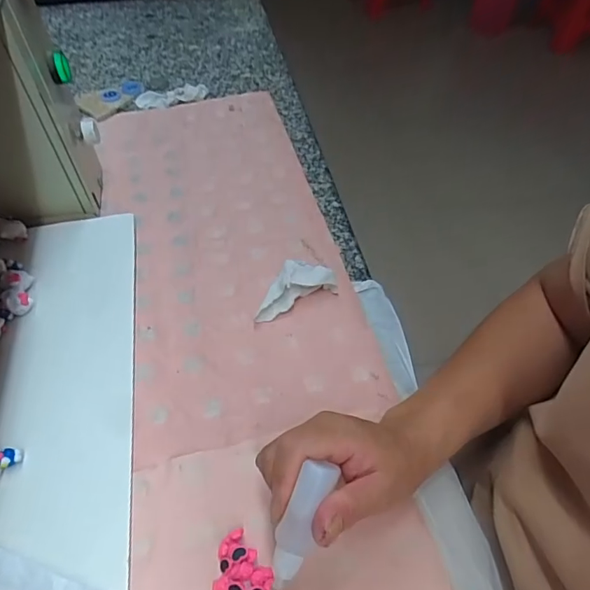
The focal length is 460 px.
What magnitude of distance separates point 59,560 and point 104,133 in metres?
0.570

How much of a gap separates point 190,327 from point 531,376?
0.979 feet

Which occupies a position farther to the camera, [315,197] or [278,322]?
[315,197]

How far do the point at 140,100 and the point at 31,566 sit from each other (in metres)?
0.667

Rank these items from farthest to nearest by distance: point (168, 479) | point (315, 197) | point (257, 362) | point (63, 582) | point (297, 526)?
1. point (315, 197)
2. point (257, 362)
3. point (168, 479)
4. point (63, 582)
5. point (297, 526)

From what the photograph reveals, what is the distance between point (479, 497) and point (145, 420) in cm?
27.9

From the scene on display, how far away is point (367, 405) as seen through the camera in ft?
1.258

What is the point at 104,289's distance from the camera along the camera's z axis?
1.542 ft

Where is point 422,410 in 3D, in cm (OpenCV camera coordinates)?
(9.3, 8.6, 33.3)

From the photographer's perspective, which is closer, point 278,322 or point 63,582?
point 63,582

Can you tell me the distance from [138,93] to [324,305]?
52.9 cm

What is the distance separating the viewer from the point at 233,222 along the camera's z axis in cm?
53.8

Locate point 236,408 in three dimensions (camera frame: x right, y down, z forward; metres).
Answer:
(-0.050, 0.097, 0.382)

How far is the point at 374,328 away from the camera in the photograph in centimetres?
43.6

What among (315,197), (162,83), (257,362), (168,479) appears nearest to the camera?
(168,479)

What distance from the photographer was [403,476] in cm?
28.0

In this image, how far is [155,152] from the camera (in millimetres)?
639

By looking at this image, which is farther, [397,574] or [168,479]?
[168,479]

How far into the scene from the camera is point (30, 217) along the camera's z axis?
52.5cm

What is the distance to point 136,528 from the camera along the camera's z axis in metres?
0.313

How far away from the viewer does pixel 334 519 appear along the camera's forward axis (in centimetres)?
22.9

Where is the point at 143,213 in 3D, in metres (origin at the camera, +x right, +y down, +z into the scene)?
(-0.183, -0.096, 0.562)

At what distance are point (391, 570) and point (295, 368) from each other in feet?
0.574
